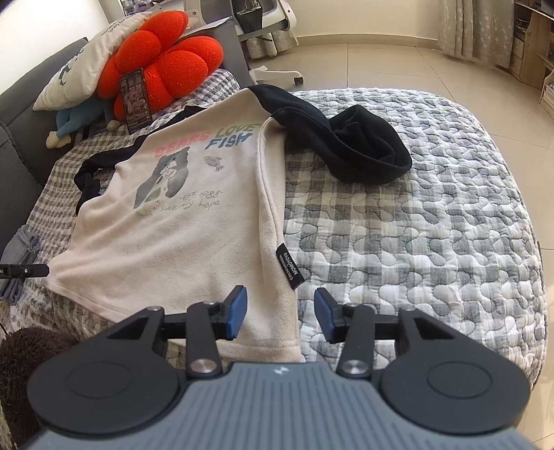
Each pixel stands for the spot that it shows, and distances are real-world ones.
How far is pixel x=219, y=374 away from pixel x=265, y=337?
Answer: 11.0cm
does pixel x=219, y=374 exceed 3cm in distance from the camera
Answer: Yes
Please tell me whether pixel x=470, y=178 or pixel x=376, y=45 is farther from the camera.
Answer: Pixel x=376, y=45
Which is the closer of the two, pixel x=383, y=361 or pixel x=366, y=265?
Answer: Pixel x=383, y=361
